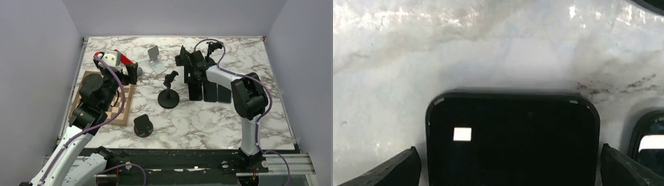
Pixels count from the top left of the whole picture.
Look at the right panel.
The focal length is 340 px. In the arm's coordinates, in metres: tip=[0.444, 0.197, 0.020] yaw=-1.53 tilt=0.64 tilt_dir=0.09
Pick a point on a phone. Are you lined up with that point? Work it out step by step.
Phone: at (513, 137)
Going straight down, the gripper lands at: (509, 157)
Gap right in the image ≈ 0.002 m
Gap up in the image ≈ 0.010 m
Image right, in the arm's axes = (cos(yaw), sin(yaw)) = (cos(-1.53), sin(-1.53)) = (0.041, -0.999)
Image up, in the arm's axes = (-sin(yaw), cos(yaw)) = (0.999, 0.041)
Move = gap right × image right + gap up × image up = 0.002 × (0.041, -0.999) + 0.010 × (0.999, 0.041) = (0.010, -0.002) m
New position = tip + move = (0.444, 0.197) + (0.010, -0.002) = (0.454, 0.195) m
Length of the move = √(0.010² + (-0.002)²) = 0.010 m
Lined up (within 0.02 m)? 0.010 < 0.02, so yes
